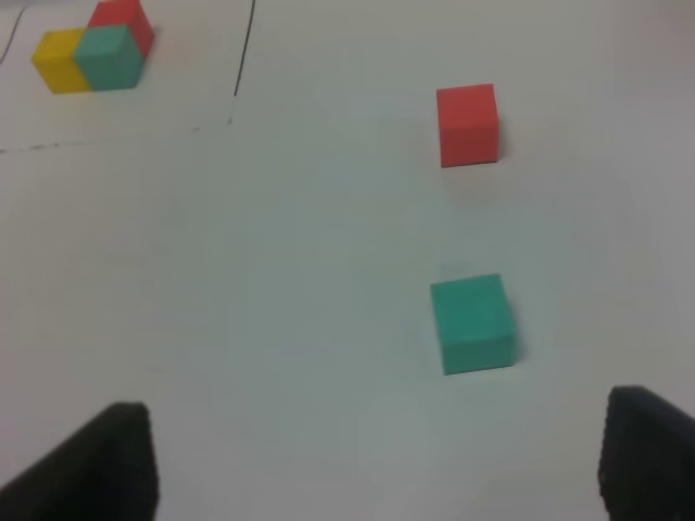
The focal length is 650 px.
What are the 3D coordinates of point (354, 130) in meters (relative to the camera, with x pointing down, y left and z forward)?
(-0.108, -0.008, 0.527)

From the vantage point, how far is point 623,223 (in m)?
0.432

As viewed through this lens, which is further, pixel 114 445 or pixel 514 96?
pixel 514 96

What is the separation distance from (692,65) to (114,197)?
0.463 meters

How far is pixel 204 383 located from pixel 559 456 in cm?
21.1

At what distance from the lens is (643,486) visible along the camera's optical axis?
110 mm

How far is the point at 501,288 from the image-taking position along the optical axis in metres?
0.376

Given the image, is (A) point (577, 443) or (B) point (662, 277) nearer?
(A) point (577, 443)

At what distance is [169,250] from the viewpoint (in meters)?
0.479

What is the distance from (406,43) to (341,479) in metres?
0.390

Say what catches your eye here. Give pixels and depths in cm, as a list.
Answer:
- teal block (471, 322): 36.5 cm
- red block (467, 124): 45.2 cm

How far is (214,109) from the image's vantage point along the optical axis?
0.571 m

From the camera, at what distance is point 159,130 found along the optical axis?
56.4 cm

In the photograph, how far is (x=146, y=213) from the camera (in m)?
0.506

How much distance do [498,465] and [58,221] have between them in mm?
375

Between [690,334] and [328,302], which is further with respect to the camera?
[328,302]

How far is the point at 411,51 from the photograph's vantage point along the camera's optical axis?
1.893ft

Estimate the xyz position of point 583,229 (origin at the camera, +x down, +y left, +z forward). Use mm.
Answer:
(-23, -157, 434)
